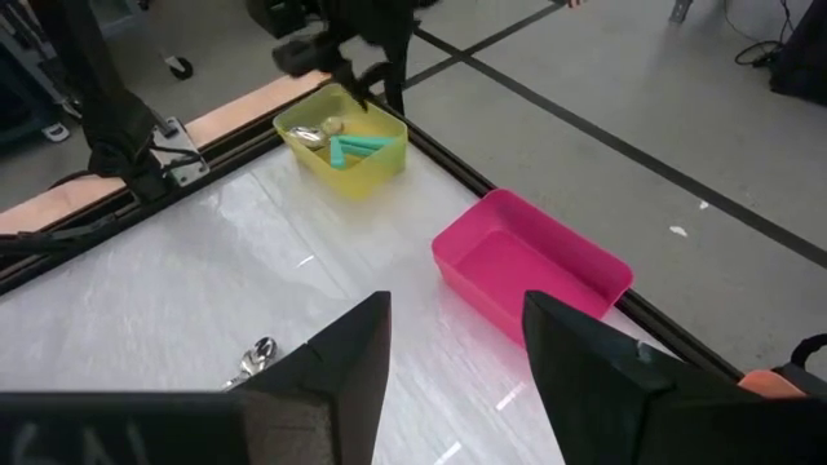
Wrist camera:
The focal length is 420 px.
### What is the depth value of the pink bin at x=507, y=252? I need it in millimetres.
About 527 mm

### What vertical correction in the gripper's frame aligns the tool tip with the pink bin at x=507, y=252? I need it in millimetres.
150 mm down

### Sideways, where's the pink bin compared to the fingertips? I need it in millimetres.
105 mm right

